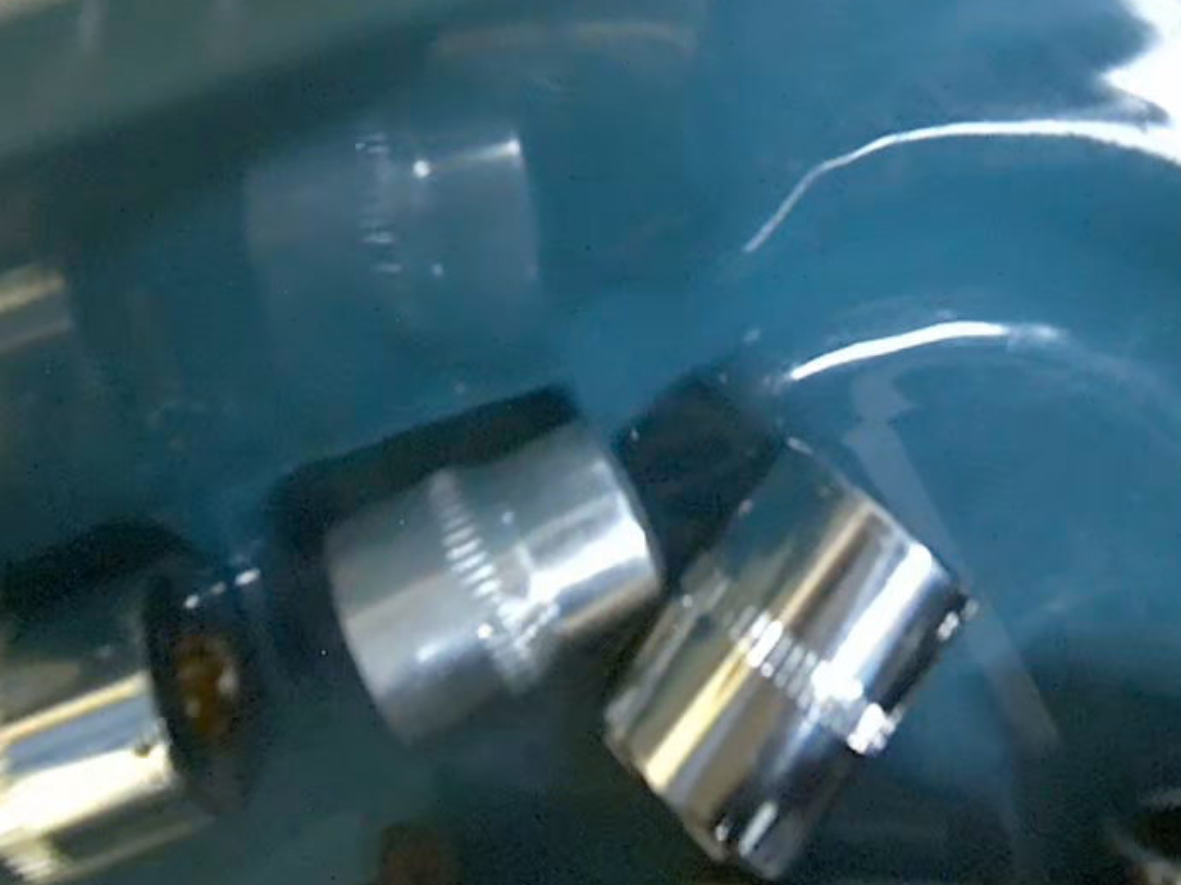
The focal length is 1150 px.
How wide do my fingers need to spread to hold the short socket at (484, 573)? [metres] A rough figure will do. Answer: 0.02m
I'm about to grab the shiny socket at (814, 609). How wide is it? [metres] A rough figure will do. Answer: 0.03m
